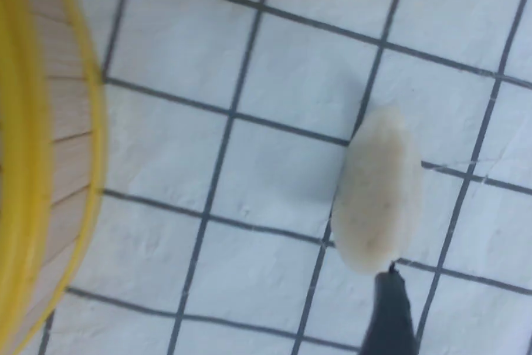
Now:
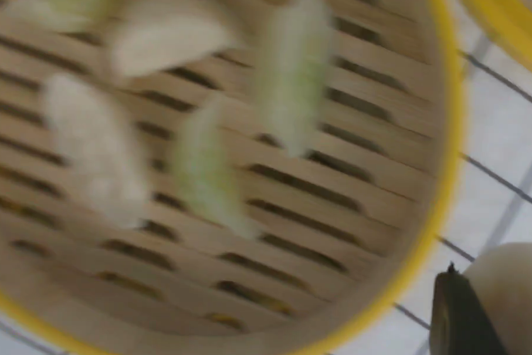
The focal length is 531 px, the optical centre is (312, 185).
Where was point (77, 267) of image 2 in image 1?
out of view
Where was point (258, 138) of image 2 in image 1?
out of view
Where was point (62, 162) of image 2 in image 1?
out of view
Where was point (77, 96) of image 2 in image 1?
out of view
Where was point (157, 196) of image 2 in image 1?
out of view
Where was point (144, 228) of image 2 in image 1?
out of view
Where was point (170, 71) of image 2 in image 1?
out of view
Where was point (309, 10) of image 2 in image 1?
out of view
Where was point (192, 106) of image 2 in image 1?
out of view
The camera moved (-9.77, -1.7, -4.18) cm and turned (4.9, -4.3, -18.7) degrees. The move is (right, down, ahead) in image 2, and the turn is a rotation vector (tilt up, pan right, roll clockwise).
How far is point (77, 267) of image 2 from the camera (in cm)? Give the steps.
Same point in image 1: out of view, so can't triangulate
Depth: about 23.7 cm
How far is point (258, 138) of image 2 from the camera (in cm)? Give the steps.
Same point in image 1: out of view, so can't triangulate
Depth: about 23.5 cm
